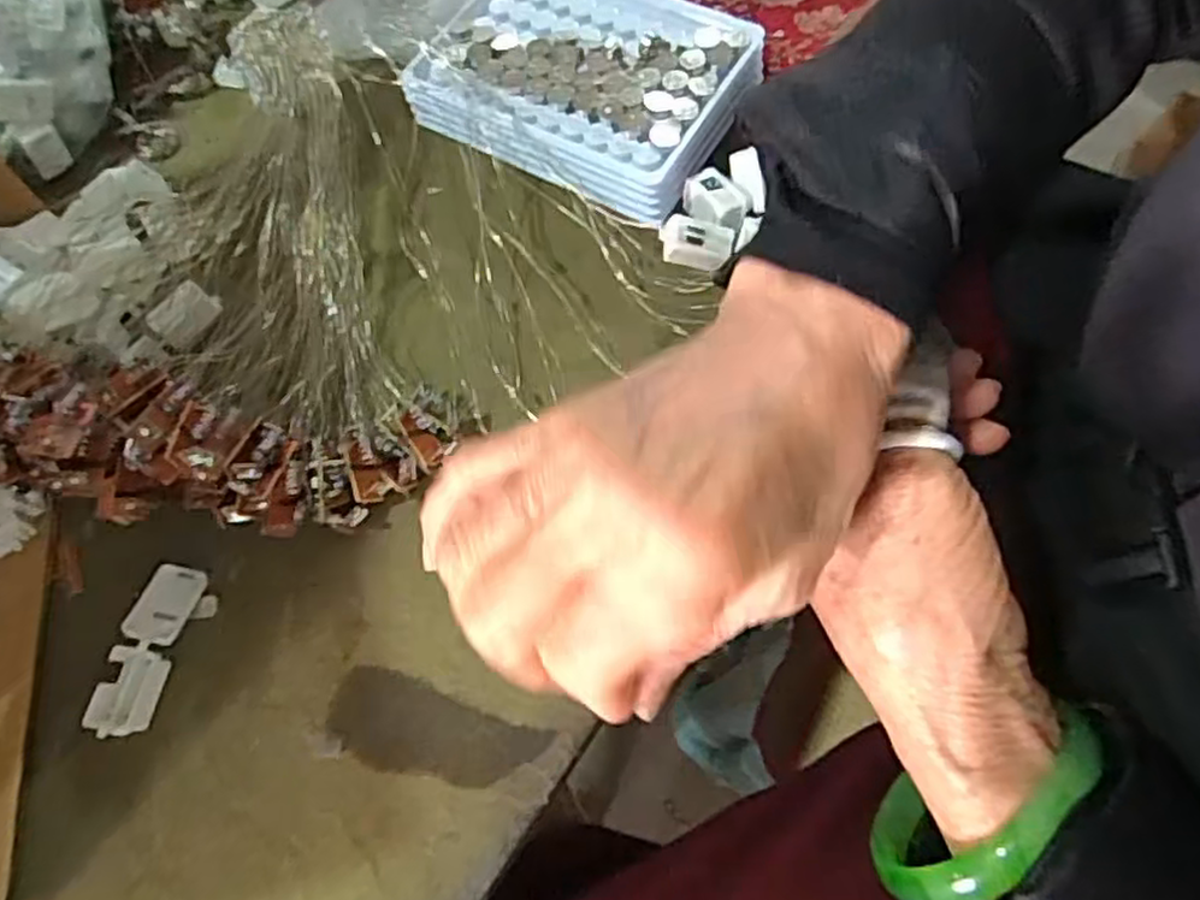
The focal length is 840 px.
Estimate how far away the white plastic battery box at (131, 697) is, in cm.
27.5
